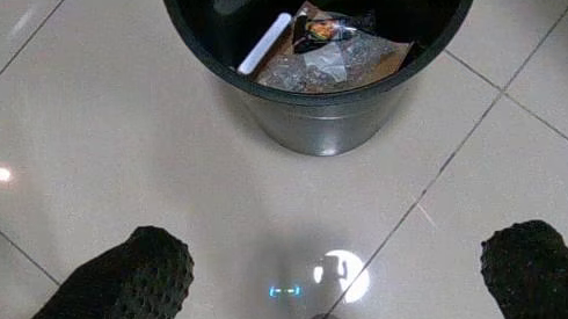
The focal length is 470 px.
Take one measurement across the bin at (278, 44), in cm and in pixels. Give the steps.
Physical span ~ 20.5 cm
Edges: (187, 44), (446, 44)
Span in the image = 446 - 187 = 259 px
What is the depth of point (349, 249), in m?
0.600
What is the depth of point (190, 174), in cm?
61.5
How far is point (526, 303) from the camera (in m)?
0.086
